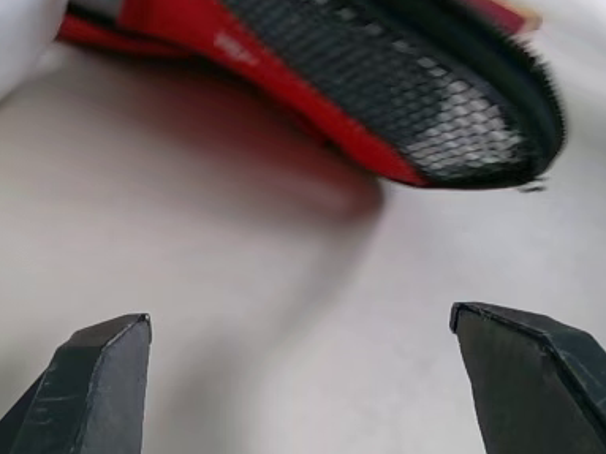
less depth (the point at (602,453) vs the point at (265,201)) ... the point at (602,453)
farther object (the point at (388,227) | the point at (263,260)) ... the point at (388,227)
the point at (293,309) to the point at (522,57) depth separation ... 4.7cm
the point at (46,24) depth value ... 16.4cm
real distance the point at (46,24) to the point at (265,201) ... 8.0cm
